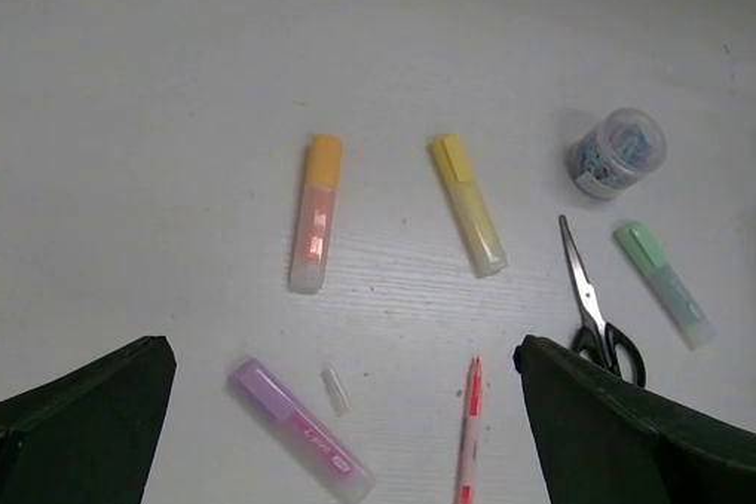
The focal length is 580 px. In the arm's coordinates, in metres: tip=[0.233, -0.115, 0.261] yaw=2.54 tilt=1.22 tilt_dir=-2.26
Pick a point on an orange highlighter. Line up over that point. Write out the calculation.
Orange highlighter: pixel (323, 171)
Spot straight below the gripper: (265, 427)
Error right in the image ≈ 0.030 m
Error up in the image ≈ 0.181 m
Image right, in the arm's axes = (cos(yaw), sin(yaw)) = (cos(2.54), sin(2.54)) = (-0.824, 0.566)
Image up, in the arm's axes = (-sin(yaw), cos(yaw)) = (-0.566, -0.824)
Move = error right × image right + error up × image up = 0.030 × (-0.824, 0.566) + 0.181 × (-0.566, -0.824) = (-0.127, -0.132) m
Goal = tip + move = (0.233, -0.115) + (-0.127, -0.132) = (0.106, -0.247) m
Length of the move = √((-0.127)² + (-0.132)²) = 0.183 m
Lined up already (within 0.02 m)? 0.183 ≥ 0.02, so no
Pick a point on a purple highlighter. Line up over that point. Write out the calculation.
Purple highlighter: pixel (345, 476)
Spot straight below the gripper: (265, 427)
Error right in the image ≈ 0.051 m
Error up in the image ≈ -0.030 m
Image right, in the arm's axes = (cos(yaw), sin(yaw)) = (cos(2.54), sin(2.54)) = (-0.824, 0.566)
Image up, in the arm's axes = (-sin(yaw), cos(yaw)) = (-0.566, -0.824)
Move = error right × image right + error up × image up = 0.051 × (-0.824, 0.566) + (-0.030) × (-0.566, -0.824) = (-0.025, 0.054) m
Goal = tip + move = (0.233, -0.115) + (-0.025, 0.054) = (0.208, -0.061) m
Length of the move = √((-0.025)² + 0.054²) = 0.060 m
Lined up already (within 0.02 m)? 0.060 ≥ 0.02, so no
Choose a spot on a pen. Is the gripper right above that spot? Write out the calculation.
Pen: pixel (474, 394)
Spot straight below the gripper: (265, 427)
Error right in the image ≈ 0.149 m
Error up in the image ≈ 0.026 m
Image right, in the arm's axes = (cos(yaw), sin(yaw)) = (cos(2.54), sin(2.54)) = (-0.824, 0.566)
Image up, in the arm's axes = (-sin(yaw), cos(yaw)) = (-0.566, -0.824)
Move = error right × image right + error up × image up = 0.149 × (-0.824, 0.566) + 0.026 × (-0.566, -0.824) = (-0.137, 0.063) m
Goal = tip + move = (0.233, -0.115) + (-0.137, 0.063) = (0.096, -0.052) m
Length of the move = √((-0.137)² + 0.063²) = 0.151 m
Lined up (within 0.02 m)? 0.151 ≥ 0.02, so no
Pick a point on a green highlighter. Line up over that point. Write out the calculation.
Green highlighter: pixel (636, 238)
Spot straight below the gripper: (265, 427)
Error right in the image ≈ 0.295 m
Error up in the image ≈ 0.157 m
Image right, in the arm's axes = (cos(yaw), sin(yaw)) = (cos(2.54), sin(2.54)) = (-0.824, 0.566)
Image up, in the arm's axes = (-sin(yaw), cos(yaw)) = (-0.566, -0.824)
Move = error right × image right + error up × image up = 0.295 × (-0.824, 0.566) + 0.157 × (-0.566, -0.824) = (-0.332, 0.038) m
Goal = tip + move = (0.233, -0.115) + (-0.332, 0.038) = (-0.099, -0.077) m
Length of the move = √((-0.332)² + 0.038²) = 0.334 m
Lined up already (within 0.02 m)? 0.334 ≥ 0.02, so no
